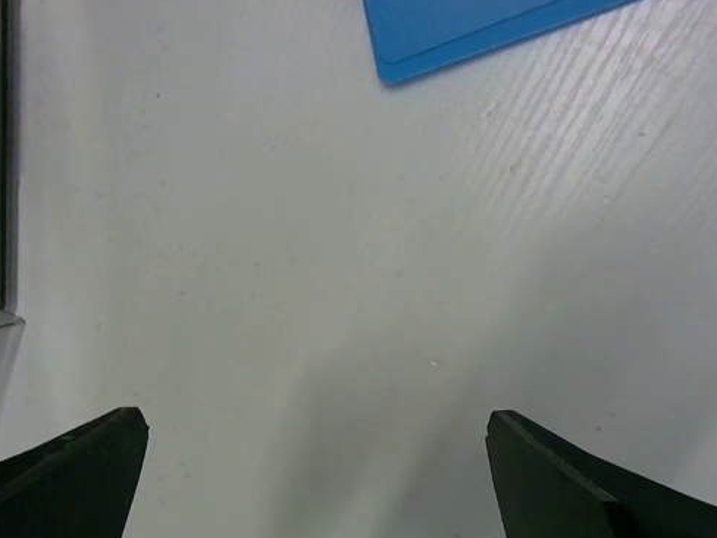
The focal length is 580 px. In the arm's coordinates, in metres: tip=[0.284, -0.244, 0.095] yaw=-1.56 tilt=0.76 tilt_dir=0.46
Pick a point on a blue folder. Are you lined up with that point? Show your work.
Blue folder: at (423, 33)
Going straight down, the gripper lands at: (412, 350)
Gap right in the image: about 0.003 m
Gap up in the image: about 0.116 m
Image right, in the arm's axes = (cos(yaw), sin(yaw)) = (cos(-1.56), sin(-1.56)) = (0.011, -1.000)
Image up, in the arm's axes = (-sin(yaw), cos(yaw)) = (1.000, 0.011)
Move = gap right * image right + gap up * image up = 0.003 * (0.011, -1.000) + 0.116 * (1.000, 0.011) = (0.116, -0.002) m
Target = tip + move = (0.284, -0.244) + (0.116, -0.002) = (0.400, -0.246) m
Distance to move = sqrt(0.116^2 + (-0.002)^2) = 0.116 m
Lined up (within 0.02 m)? 0.116 >= 0.02, so no
